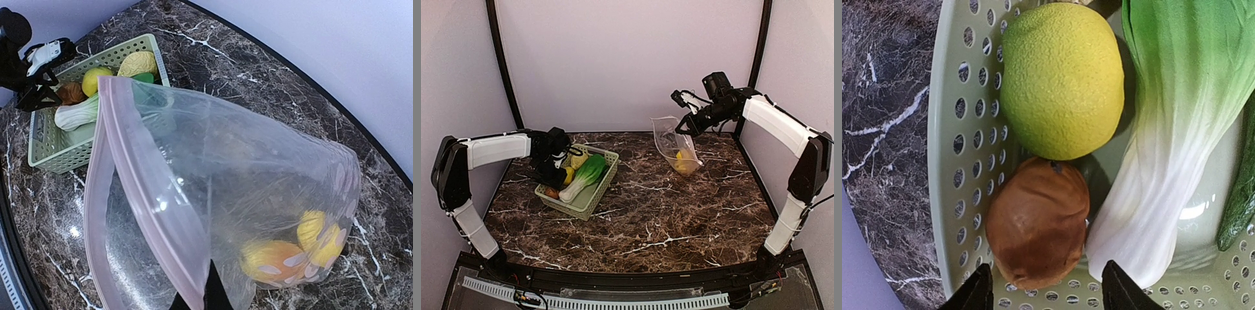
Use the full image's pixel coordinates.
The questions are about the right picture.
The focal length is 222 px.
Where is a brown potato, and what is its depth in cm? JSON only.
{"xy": [1039, 223], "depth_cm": 9.6}
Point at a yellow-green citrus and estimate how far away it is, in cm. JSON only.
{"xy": [1061, 77], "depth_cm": 7.3}
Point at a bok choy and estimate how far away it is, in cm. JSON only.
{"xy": [1177, 129], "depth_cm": 8.1}
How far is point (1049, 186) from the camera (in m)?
0.101
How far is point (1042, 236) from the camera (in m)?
0.097
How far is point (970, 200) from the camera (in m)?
0.103
